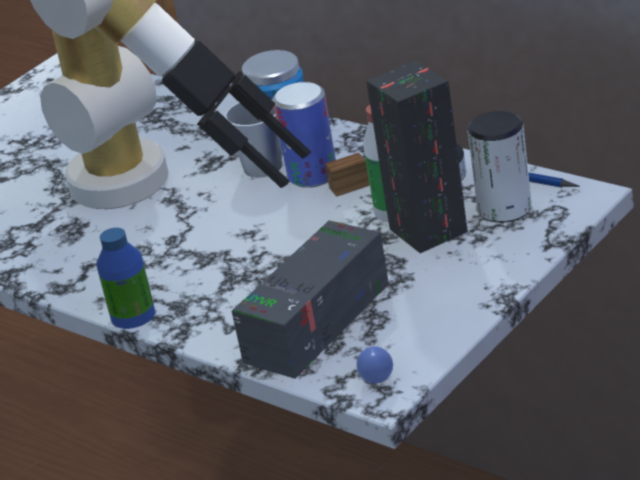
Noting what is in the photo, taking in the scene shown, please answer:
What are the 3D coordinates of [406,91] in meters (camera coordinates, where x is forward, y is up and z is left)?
(2.045, 0.169, -0.098)

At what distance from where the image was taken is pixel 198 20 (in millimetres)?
2942

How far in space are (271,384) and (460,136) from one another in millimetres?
848

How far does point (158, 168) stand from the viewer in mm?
2346

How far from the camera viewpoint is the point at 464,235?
2159 millimetres

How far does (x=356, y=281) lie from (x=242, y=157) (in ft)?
1.205

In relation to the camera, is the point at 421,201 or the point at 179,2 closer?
the point at 421,201

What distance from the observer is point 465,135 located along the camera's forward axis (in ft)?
8.871

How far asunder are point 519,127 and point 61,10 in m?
0.548

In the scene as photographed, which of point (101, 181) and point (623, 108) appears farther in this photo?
point (623, 108)

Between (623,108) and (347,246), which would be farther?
(623,108)

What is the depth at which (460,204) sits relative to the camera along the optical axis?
2.138 m

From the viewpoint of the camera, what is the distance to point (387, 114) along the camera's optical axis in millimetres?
2066

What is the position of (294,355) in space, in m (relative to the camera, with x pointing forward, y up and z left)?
(1.959, -0.126, 0.028)

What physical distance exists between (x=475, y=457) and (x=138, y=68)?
3.627ft

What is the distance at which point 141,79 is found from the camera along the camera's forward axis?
90.75 inches

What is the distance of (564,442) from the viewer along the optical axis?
2.931 m
